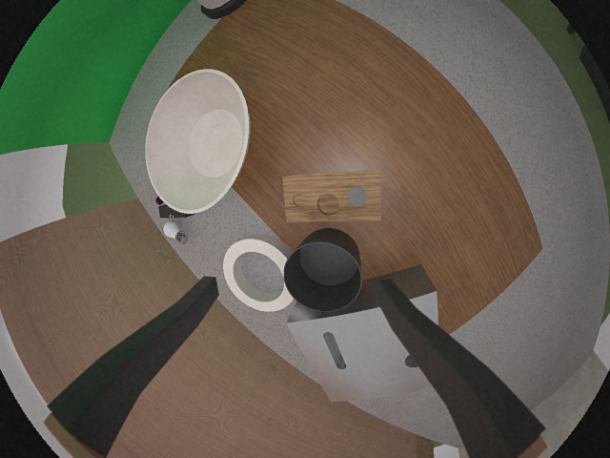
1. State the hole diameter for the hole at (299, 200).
approx. 0.6 inches
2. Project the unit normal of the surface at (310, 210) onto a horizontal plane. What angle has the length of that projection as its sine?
approx. 0 deg
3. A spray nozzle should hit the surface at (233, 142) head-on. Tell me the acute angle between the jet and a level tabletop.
approx. 90 deg
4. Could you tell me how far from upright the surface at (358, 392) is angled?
approx. 90 deg
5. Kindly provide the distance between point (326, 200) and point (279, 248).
approx. 3.2 inches
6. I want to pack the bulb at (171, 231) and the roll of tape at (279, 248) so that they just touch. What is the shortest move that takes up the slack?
approx. 3.3 inches
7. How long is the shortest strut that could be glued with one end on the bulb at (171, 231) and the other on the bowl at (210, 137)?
approx. 2.6 inches
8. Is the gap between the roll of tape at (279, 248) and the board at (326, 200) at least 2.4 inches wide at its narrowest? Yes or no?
no
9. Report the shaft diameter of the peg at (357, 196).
approx. 0.8 inches
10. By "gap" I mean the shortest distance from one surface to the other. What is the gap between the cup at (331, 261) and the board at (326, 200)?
approx. 0.4 inches
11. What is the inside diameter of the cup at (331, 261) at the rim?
approx. 3.1 inches
